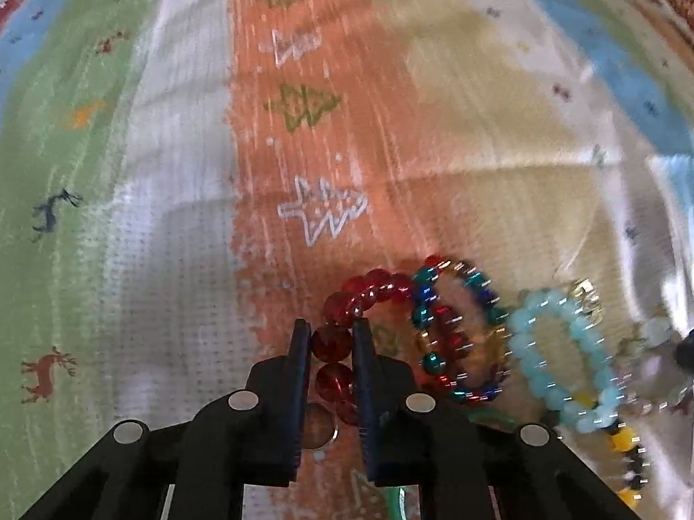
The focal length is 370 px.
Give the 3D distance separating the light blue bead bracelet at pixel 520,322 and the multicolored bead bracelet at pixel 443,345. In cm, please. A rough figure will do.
roughly 4 cm
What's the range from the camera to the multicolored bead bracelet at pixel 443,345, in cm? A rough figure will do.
roughly 14 cm
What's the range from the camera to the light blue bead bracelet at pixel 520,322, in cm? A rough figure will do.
roughly 16 cm
